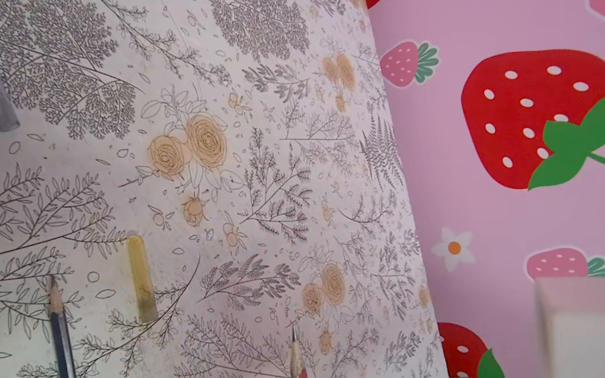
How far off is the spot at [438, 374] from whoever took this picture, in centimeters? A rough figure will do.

52 cm

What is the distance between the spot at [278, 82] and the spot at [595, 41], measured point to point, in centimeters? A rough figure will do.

39 cm

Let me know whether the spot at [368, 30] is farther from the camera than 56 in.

No

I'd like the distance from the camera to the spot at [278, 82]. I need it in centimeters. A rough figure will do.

39 cm

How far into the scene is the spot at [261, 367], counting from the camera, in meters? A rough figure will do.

0.28 m

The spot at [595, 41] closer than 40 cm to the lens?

No

